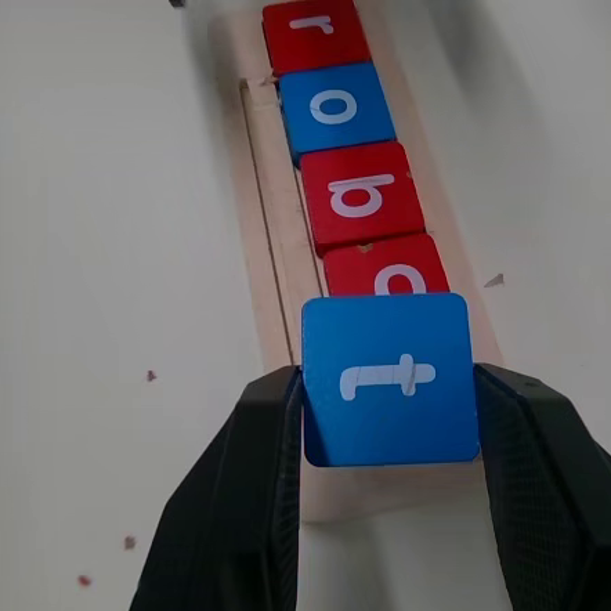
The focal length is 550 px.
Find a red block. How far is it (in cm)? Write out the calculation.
Location: (310, 33)
Opposite edges: (267, 41), (360, 26)
Apparent span = √((360 − 267)² + (41 − 26)²) = 94 px
Real span ≈ 2.7 cm
Distance = focal length × real span / apparent span = 550 × 2.7 / 94 = 15.8 cm
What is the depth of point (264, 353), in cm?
13.2
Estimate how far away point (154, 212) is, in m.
0.149
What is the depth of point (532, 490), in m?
0.072
